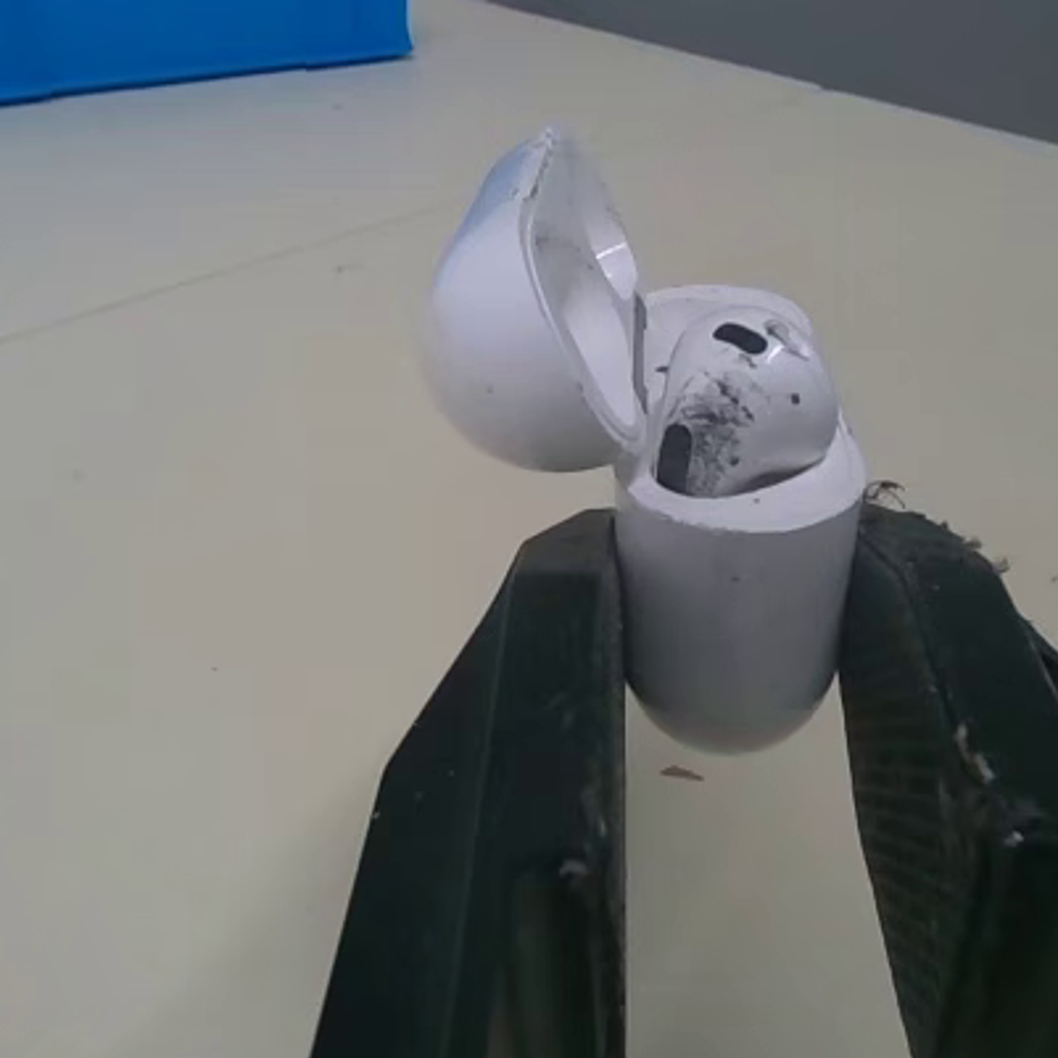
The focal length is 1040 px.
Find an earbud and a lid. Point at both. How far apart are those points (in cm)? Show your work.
Earbud: at (745, 418), depth ≈ 7.6 cm
Lid: at (534, 312), depth ≈ 7.0 cm
Difference across the image ≈ 1.6 cm
Depth difference = 7.6 − 7.0 = 0.6 cm
Distance = √(difference across the image² + depth difference²) = √(1.6² + 0.6²) = 1.7 cm
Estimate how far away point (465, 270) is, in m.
0.072
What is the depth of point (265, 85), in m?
0.517
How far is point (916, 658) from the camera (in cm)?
6.8
